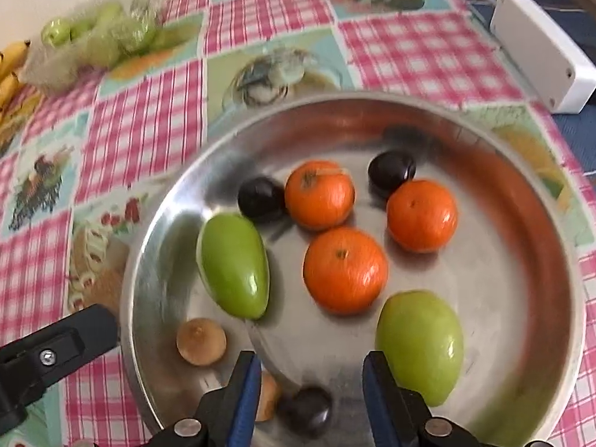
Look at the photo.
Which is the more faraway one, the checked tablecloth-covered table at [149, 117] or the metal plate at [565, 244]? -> The checked tablecloth-covered table
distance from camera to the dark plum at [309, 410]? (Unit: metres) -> 0.148 metres
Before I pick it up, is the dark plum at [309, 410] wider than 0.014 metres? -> Yes
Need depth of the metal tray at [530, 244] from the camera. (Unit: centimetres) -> 15.7 centimetres
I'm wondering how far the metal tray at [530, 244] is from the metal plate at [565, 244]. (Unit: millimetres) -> 21 millimetres
